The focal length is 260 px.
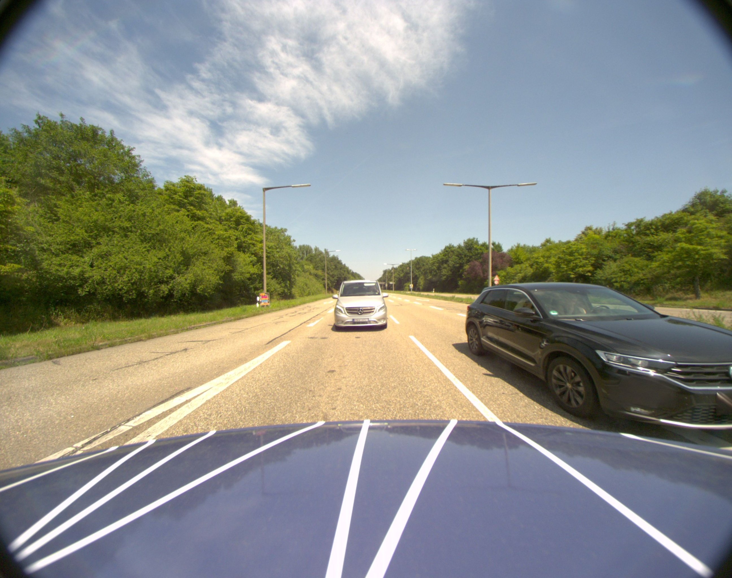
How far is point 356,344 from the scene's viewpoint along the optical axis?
24.4 feet

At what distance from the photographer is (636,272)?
79.1 ft

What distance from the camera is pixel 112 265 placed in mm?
11604

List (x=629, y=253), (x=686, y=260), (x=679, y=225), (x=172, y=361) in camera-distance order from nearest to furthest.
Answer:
(x=172, y=361)
(x=686, y=260)
(x=679, y=225)
(x=629, y=253)

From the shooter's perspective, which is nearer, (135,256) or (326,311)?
(135,256)

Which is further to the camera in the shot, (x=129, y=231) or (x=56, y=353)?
(x=129, y=231)

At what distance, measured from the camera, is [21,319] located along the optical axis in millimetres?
10097

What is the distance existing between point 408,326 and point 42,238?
16555 millimetres

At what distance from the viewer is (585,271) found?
2767cm

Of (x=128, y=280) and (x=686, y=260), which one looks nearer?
(x=128, y=280)

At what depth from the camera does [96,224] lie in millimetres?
12200

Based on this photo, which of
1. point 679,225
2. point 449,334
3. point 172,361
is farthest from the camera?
point 679,225

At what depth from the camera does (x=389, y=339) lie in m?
7.94

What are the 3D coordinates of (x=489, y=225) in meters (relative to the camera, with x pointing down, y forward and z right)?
(-4.88, 18.95, 9.02)

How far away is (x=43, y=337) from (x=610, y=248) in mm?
42775

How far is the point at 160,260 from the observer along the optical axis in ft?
46.1

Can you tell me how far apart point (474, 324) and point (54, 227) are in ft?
67.6

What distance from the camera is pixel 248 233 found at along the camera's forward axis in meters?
25.3

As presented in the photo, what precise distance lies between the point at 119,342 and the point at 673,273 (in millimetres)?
36493

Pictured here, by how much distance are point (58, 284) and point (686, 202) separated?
50.0m

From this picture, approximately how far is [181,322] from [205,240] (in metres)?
7.33

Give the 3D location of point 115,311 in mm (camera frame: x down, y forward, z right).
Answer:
(1032, 13877, -13616)

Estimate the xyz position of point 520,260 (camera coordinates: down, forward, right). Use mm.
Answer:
(-5567, 45777, 27241)
